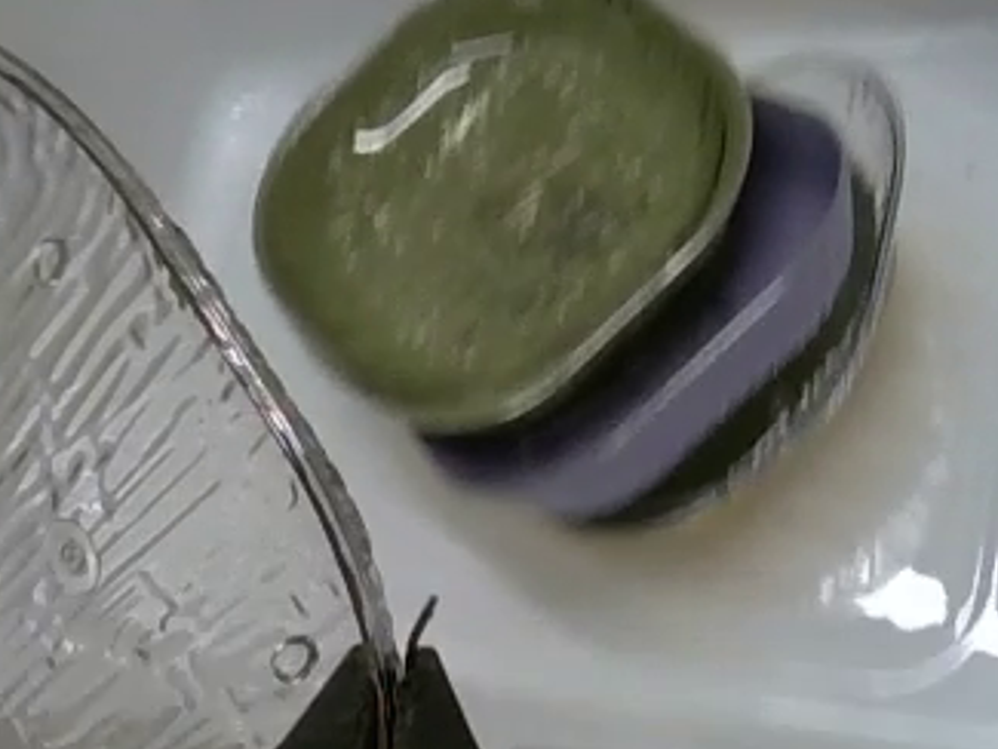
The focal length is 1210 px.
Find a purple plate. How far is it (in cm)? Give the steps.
Pixel: (591, 452)
Edges: (515, 495), (845, 156)
Size in the image = √((845 − 515)² + (495 − 156)²) = 473 px
Actual size ≈ 12.6 cm
Distance from the camera = focal length × actual size ÷ size in the image = 1210 × 12.6 ÷ 473 = 32.2 cm
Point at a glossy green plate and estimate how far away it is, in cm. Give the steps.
Pixel: (523, 167)
Edges: (328, 362), (671, 19)
Size in the image = √((671 − 328)² + (362 − 19)²) = 485 px
Actual size ≈ 14.3 cm
Distance from the camera = focal length × actual size ÷ size in the image = 1210 × 14.3 ÷ 485 = 35.7 cm
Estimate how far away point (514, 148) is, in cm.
38.2
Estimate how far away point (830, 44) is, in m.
0.42
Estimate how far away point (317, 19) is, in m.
0.50
